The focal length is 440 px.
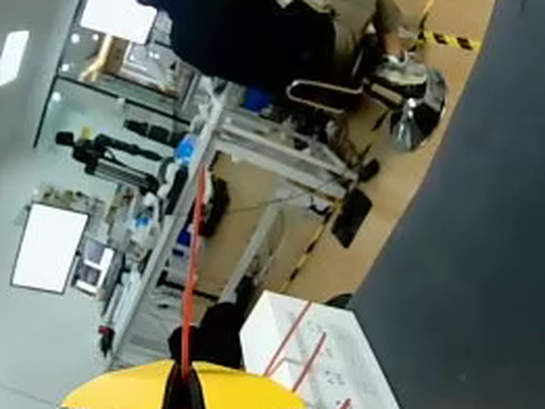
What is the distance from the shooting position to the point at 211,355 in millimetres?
1874

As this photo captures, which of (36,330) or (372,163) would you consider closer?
(372,163)

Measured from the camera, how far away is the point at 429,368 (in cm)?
33.8

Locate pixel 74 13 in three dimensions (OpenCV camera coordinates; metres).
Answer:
(-2.363, -2.356, 4.634)

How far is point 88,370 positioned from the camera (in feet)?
9.643

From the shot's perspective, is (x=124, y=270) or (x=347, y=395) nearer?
(x=347, y=395)

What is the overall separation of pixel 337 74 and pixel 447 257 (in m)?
1.236

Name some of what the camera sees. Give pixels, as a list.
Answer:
- blocks [349,391]

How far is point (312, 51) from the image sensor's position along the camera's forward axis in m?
1.450

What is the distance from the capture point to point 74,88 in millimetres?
4884

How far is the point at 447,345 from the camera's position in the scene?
33.1 centimetres

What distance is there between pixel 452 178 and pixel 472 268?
0.094 metres

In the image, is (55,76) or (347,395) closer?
(347,395)

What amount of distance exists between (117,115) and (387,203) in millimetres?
4205

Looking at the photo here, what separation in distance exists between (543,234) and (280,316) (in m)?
0.238

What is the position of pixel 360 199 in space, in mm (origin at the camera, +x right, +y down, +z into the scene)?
(402, -20, 1985)

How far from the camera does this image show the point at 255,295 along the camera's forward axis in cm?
269.2

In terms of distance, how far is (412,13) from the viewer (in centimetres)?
198.9
